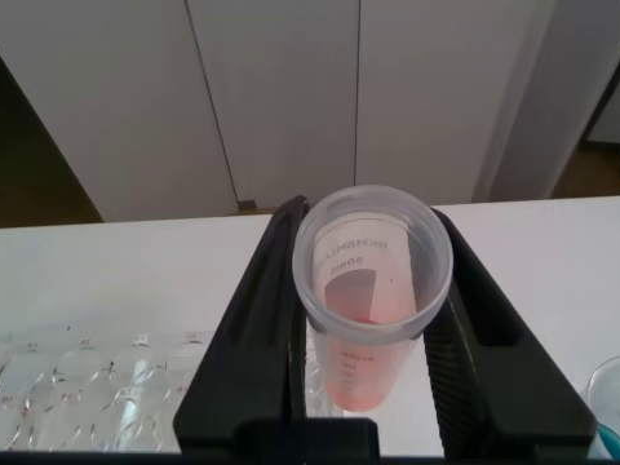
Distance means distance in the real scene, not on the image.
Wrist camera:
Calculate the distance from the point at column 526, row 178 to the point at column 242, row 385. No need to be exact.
My estimate is 1322 millimeters.
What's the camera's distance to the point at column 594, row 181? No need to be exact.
About 1417 millimeters from the camera.
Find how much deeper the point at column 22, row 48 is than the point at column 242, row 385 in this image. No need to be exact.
812 millimeters farther.
